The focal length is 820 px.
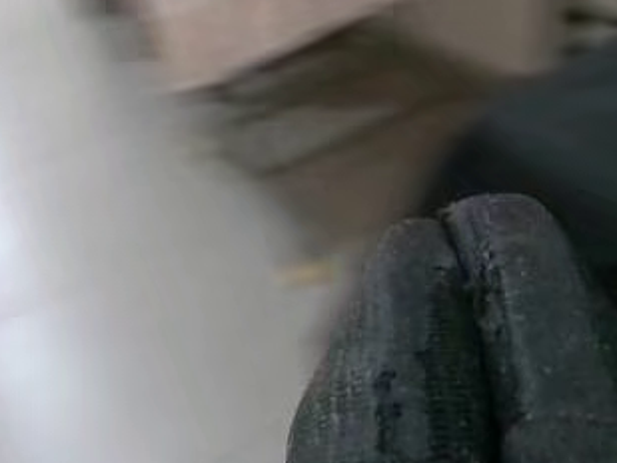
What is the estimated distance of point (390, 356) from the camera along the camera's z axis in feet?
0.22

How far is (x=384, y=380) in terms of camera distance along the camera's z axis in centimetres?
6.4

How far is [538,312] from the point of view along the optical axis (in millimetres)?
70

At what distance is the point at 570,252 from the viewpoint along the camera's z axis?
0.08 metres

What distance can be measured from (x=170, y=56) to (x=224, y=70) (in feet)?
0.22

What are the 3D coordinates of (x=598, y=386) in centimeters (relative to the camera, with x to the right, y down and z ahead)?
(2.3, 1.2, 6.4)

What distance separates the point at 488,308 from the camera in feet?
0.24

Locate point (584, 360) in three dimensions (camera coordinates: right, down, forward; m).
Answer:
(0.023, 0.011, 0.066)

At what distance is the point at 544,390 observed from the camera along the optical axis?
65mm

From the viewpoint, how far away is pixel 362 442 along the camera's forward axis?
0.199ft

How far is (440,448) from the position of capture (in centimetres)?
6.2

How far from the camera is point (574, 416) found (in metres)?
0.06

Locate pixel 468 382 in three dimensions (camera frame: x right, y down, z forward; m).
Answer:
(0.013, 0.012, 0.067)

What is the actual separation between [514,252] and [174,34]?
34.15 inches

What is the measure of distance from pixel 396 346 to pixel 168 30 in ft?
2.86
